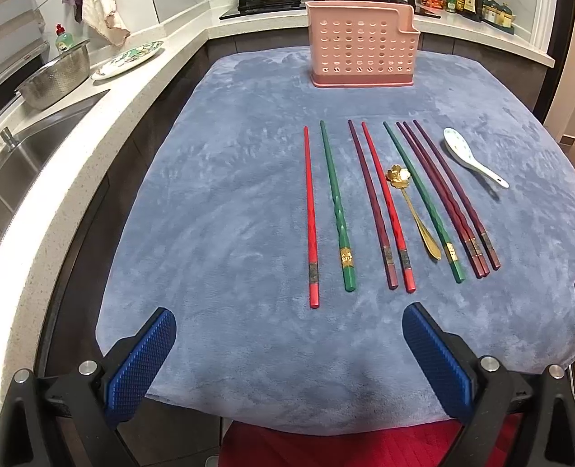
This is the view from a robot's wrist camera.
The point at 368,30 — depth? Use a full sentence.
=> The distance between the lens and the point at 368,30 is 329 mm.
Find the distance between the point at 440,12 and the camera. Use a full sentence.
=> From the viewpoint of this photo, the point at 440,12 is 739 mm away.
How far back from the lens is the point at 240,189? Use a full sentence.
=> Seen from the camera, the point at 240,189 lies at a depth of 302 mm.
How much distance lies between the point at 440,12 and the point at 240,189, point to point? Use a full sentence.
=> From the point at 440,12 to the point at 240,189 it is 1182 mm.
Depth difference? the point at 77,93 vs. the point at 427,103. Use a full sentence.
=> The depth of the point at 77,93 minus the depth of the point at 427,103 comes out to 105 mm.
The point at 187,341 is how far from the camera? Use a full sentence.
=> The camera's distance to the point at 187,341 comes out to 214 mm.
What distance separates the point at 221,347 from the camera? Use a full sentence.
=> The picture puts the point at 221,347 at a depth of 209 mm.
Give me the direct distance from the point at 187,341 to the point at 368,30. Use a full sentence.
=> The distance separating the point at 187,341 and the point at 368,30 is roughly 469 mm.
